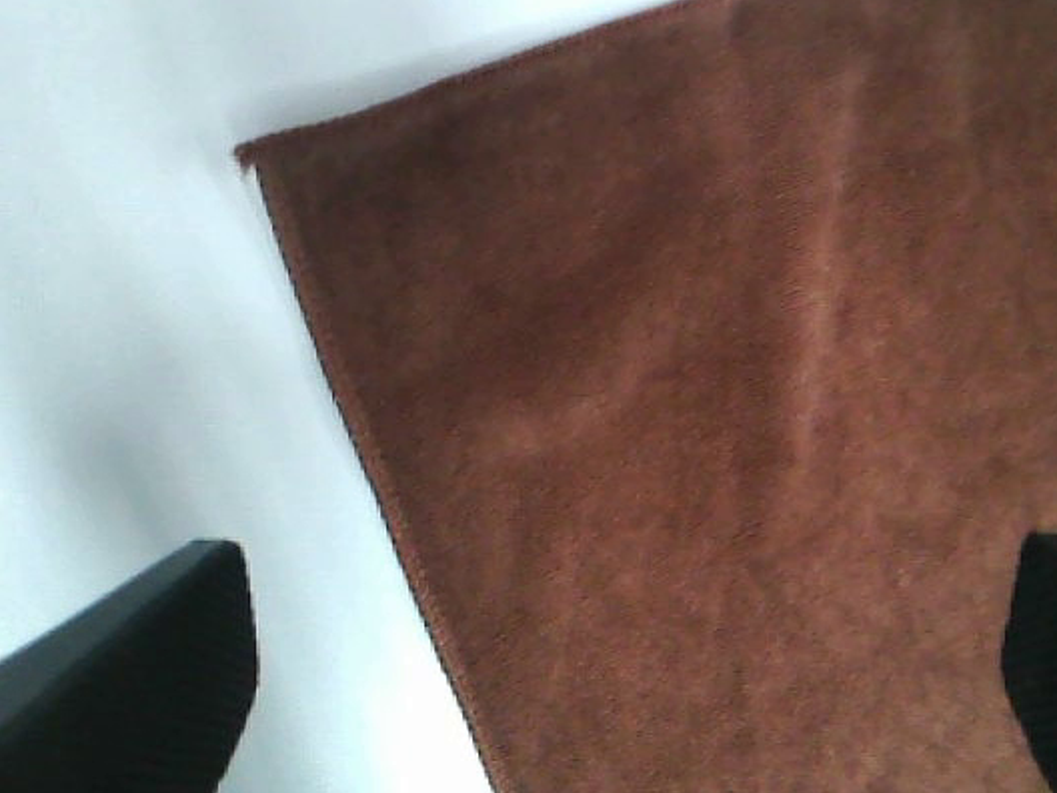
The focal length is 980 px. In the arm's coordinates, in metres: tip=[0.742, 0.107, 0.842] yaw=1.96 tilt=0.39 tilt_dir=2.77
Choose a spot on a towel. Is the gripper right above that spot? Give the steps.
Towel: at (797, 433)
Going straight down, the gripper lands at: (486, 438)
Error right in the image ~ 0.082 m
Error up in the image ~ -0.002 m
Image right, in the arm's axes = (cos(yaw), sin(yaw)) = (cos(1.96), sin(1.96)) = (-0.379, 0.925)
Image up, in the arm's axes = (-sin(yaw), cos(yaw)) = (-0.925, -0.379)
Move = error right * image right + error up * image up = 0.082 * (-0.379, 0.925) + (-0.002) * (-0.925, -0.379) = (-0.029, 0.077) m
Goal = tip + move = (0.742, 0.107) + (-0.029, 0.077) = (0.713, 0.184) m
Length of the move = sqrt((-0.029)**2 + 0.077**2) = 0.082 m
Lined up (within 0.02 m)? 0.082 >= 0.02, so no
